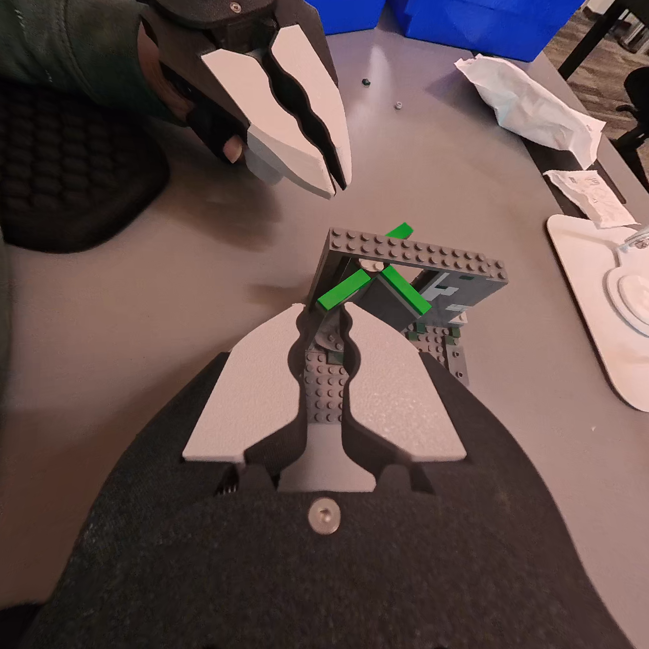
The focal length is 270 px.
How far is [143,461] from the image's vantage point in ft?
0.203

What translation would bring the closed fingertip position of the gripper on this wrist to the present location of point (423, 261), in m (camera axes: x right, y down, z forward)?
(0.054, -0.026, 0.007)

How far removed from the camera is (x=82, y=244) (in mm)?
186

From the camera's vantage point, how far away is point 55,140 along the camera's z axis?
198mm

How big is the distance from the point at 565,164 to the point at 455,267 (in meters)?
0.400

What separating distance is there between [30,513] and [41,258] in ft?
0.503

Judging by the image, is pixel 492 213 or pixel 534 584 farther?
pixel 492 213

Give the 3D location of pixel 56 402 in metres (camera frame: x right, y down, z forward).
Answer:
(-0.153, 0.044, 0.155)

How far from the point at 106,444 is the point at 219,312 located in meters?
0.099

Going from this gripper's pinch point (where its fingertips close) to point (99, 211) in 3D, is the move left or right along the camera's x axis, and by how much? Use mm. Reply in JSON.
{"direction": "left", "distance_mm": 156}

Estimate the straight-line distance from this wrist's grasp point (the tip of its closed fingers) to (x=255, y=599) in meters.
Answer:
0.115

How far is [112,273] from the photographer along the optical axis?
0.190 m

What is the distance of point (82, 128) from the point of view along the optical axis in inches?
8.17

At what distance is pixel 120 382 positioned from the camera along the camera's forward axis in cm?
16.6

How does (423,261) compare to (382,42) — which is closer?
(423,261)

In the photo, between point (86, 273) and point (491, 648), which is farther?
point (86, 273)

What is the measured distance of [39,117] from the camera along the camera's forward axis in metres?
0.202

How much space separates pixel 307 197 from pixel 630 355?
34.7cm

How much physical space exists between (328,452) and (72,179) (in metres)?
0.256

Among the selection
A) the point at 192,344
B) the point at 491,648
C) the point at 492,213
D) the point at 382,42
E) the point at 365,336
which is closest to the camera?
the point at 491,648

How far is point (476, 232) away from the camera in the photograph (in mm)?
290

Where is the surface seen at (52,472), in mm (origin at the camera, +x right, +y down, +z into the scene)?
(-143, 78, 143)

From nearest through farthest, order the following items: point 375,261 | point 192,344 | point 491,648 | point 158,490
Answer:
point 491,648 → point 158,490 → point 375,261 → point 192,344

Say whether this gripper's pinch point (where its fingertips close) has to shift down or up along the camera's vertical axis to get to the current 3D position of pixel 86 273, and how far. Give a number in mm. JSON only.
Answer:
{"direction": "up", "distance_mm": 27}

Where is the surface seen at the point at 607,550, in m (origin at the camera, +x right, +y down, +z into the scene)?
(0.199, 0.159, 0.191)

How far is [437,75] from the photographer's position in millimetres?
404
